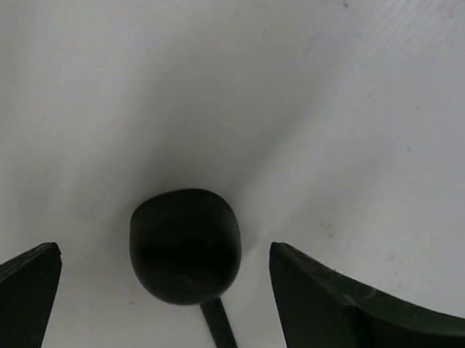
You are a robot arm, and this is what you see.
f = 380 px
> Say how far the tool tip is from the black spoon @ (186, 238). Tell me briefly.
The black spoon @ (186, 238) is located 0.7 in from the end effector's fingertips.
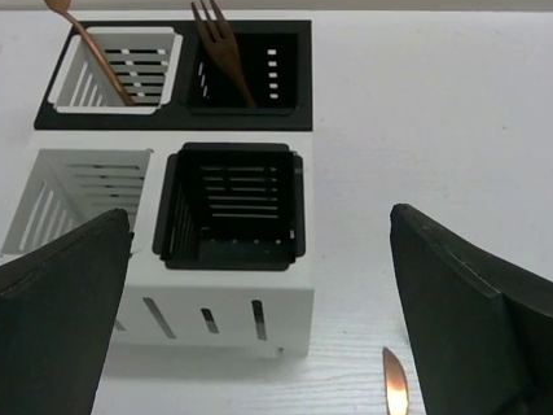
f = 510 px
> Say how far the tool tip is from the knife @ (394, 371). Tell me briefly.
The knife @ (394, 371) is located 10.7 in from the end effector's fingertips.
